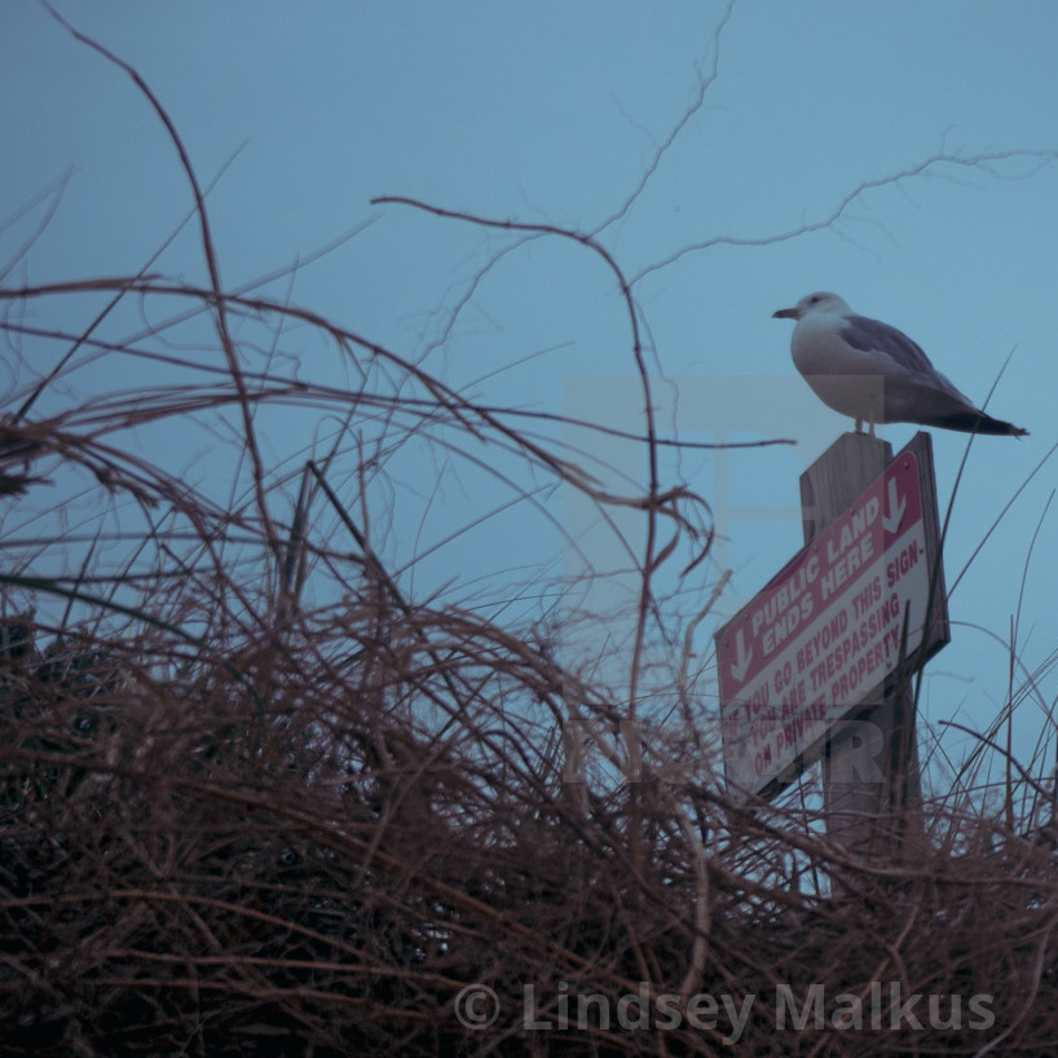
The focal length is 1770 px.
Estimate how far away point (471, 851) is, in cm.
171.2
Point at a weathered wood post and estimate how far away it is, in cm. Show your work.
Position in the image: (842, 647)
Edge pixels: (833, 838), (873, 439)
Apparent size = √((873 − 833)² + (838 − 439)²) = 401 px
Actual size ≈ 56.9 cm
Distance = focal length × actual size ÷ apparent size = 1770 × 56.9 ÷ 401 = 251.2 cm
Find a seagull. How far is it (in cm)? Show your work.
Position in the image: (878, 371)
Edge pixels: (774, 317), (1023, 435)
Apparent size = √((1023 − 774)² + (435 − 317)²) = 276 px
Actual size ≈ 47.7 cm
Distance = focal length × actual size ÷ apparent size = 1770 × 47.7 ÷ 276 = 305.9 cm
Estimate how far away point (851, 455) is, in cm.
274.5
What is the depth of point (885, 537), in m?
2.529
